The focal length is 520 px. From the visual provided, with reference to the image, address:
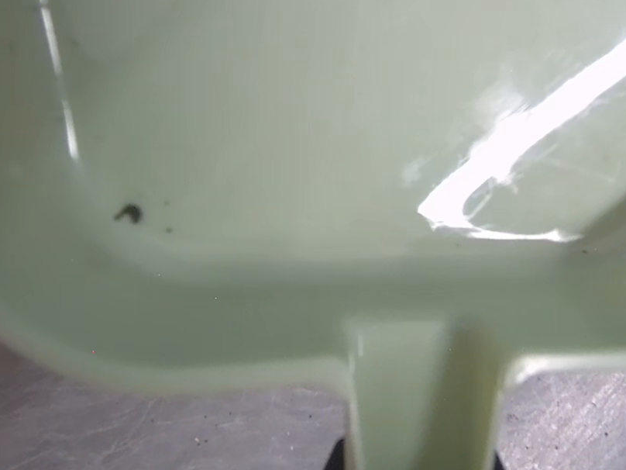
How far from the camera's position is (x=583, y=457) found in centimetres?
23.0

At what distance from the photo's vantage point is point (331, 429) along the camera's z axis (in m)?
0.246

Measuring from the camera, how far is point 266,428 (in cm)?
25.0

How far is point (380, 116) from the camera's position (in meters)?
0.077

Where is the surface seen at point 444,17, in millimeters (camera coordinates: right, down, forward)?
(20, -30, 72)

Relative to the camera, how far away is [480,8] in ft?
0.234

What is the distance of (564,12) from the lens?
0.071 metres

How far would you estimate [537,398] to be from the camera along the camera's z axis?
23.3 centimetres

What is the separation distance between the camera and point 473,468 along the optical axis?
0.072 m

